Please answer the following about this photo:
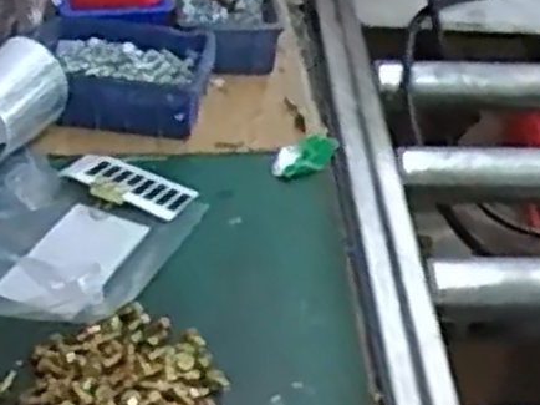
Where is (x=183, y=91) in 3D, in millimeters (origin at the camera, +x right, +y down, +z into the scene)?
(-69, -88, 796)

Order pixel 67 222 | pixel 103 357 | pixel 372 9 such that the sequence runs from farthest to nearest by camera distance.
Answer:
pixel 372 9 > pixel 67 222 > pixel 103 357

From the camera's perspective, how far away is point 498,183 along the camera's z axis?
88.0 cm

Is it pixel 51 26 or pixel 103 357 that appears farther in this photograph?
pixel 51 26

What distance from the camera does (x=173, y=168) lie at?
0.782 metres

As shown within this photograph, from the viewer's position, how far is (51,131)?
80.5 cm

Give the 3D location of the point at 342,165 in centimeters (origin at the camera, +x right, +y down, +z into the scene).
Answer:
(5.9, -3.0, 80.0)

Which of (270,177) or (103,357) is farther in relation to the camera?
(270,177)

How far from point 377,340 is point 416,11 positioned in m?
0.487

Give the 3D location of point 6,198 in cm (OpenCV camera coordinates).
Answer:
(-19.1, -0.3, 72.7)

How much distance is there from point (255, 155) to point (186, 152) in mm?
56

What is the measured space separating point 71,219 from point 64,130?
109 millimetres

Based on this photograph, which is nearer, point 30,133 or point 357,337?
point 357,337

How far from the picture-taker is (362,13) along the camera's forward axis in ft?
3.472

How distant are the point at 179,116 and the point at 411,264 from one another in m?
0.223

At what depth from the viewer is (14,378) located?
1.973 feet

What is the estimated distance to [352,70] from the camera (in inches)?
38.60

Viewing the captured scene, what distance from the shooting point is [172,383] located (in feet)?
1.960

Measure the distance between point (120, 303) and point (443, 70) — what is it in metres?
0.476

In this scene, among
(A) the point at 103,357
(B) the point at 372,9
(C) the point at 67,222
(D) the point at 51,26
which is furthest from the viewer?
(B) the point at 372,9

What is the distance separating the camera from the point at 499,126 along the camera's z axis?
42.93 inches

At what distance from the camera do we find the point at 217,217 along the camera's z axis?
74.5 centimetres

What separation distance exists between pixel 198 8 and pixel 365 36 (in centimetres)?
19.6
